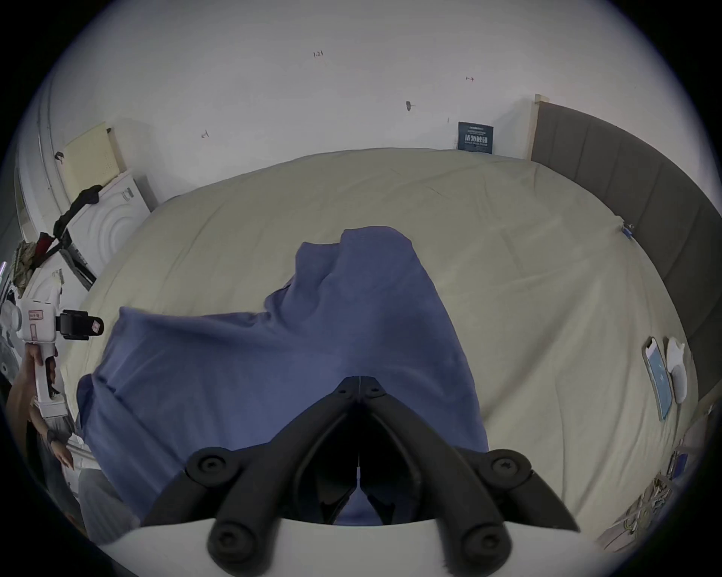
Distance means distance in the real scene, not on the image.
(1) Checking: how far is pixel column 288, row 148 from pixel column 275, row 221?
Solution: about 0.671 m
(2) Judging from the image, how far is pixel column 435, row 251 from pixel column 298, row 136?
Solution: about 0.871 m
(3) From this vantage point, how far off is pixel column 288, row 148?
Solution: about 0.801 m
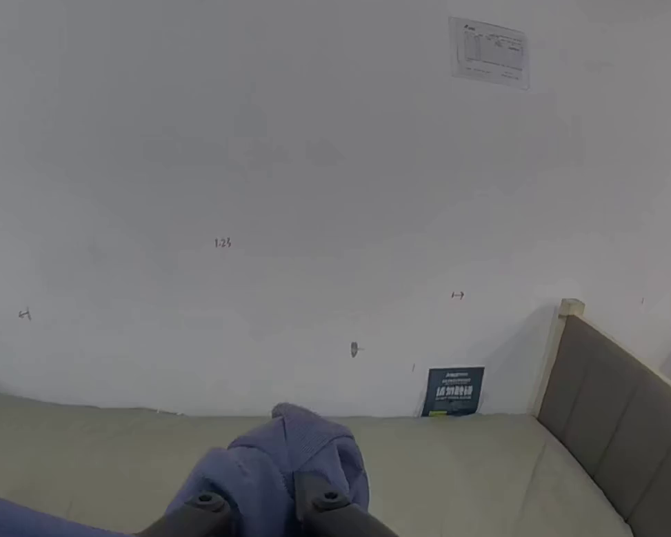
(4) Checking: how far is pixel column 32, row 176 from pixel column 134, row 170?
Solution: about 0.318 m
(5) Judging from the image, how far is pixel column 129, row 296 from pixel column 63, row 304?
Solution: about 0.224 m
(6) From this vantage point, how far off is pixel column 134, row 170?
Solution: about 0.867 m
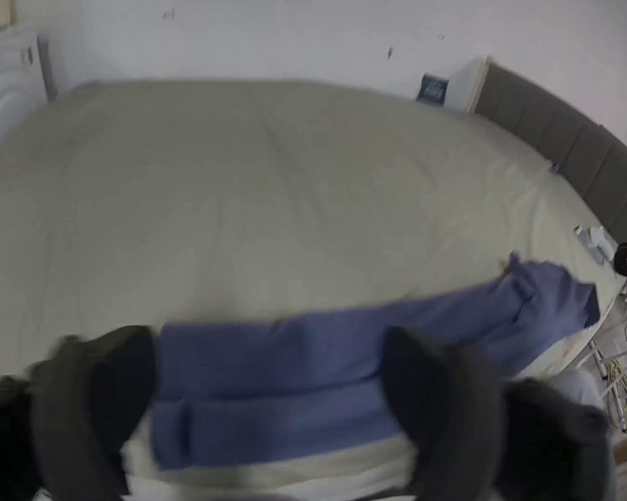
(7) Checking: how far is pixel column 137, row 199 from pixel column 290, row 12?
Solution: about 0.964 m
(8) Judging from the image, how far is pixel column 213, row 126 from pixel column 144, row 128?
Solution: about 0.200 m
(9) From this vantage point, how far off is pixel column 137, row 199?
Solution: about 0.380 m
